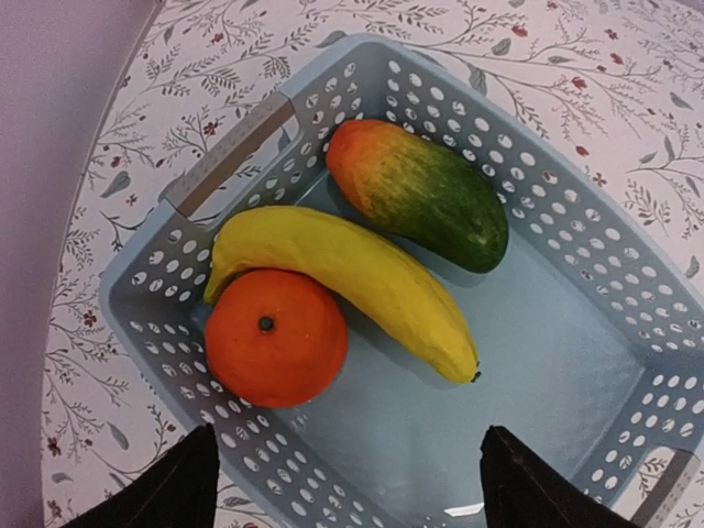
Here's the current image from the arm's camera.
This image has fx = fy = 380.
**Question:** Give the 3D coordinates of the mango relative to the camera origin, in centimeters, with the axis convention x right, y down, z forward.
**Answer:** [3.9, -3.5, 19.2]

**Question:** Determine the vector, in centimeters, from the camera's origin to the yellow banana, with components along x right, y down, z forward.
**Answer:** [0.2, 0.5, 17.1]

